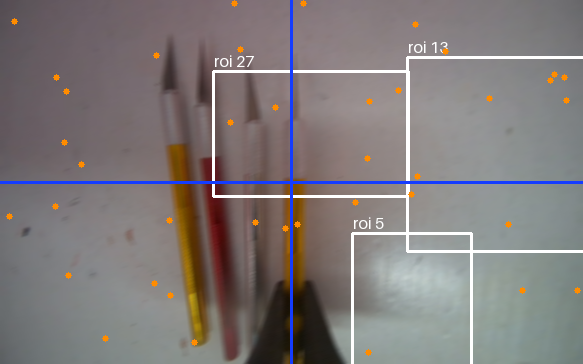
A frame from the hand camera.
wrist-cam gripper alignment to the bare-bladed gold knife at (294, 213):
Right by 0.1 centimetres, up by 3.8 centimetres.
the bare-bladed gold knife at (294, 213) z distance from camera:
8.4 centimetres.
